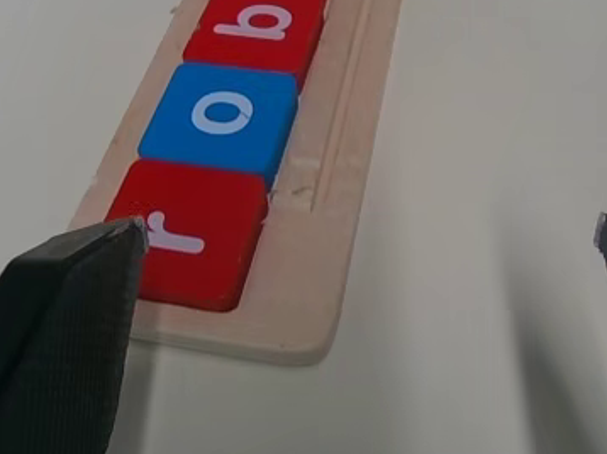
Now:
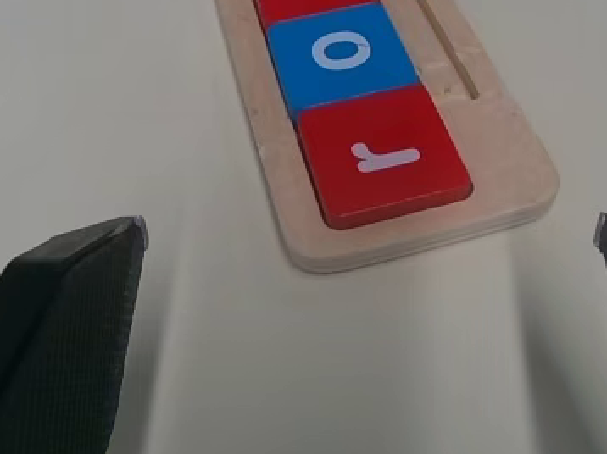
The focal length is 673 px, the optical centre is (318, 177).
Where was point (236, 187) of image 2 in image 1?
[64, 206]
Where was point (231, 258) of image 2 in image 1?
hidden
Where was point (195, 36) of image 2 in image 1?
[137, 47]
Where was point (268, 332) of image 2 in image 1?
hidden
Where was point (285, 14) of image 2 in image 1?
[205, 56]
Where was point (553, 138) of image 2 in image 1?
[386, 282]
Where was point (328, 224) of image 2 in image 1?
hidden
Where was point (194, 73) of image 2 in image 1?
[109, 83]
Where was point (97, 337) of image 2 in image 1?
on the gripper
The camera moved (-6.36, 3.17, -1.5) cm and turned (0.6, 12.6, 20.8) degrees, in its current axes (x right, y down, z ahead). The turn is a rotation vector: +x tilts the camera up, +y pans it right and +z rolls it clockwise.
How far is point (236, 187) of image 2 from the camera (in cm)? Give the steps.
In image 1: (64, 206)
Lens distortion: small
With the camera's turn undone = (64, 206) rotated by (-0.6, -12.6, -20.8) degrees = (-88, 344)
Shift in x = -88 - 236 = -324 px
Pixels from centre = -88 - 318 = -406 px
Depth = (focal length × move right - pixels from centre × move ahead) / shift = (673 × (-6.36) - (-406) × (-1.5)) / (-324) = (-4280.28 - 609) / (-324) = -4889.28 / (-324) = 15.1 cm
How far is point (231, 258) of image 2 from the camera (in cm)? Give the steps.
In image 1: hidden, so can't triangulate
Estimated depth ≈ 14.0 cm
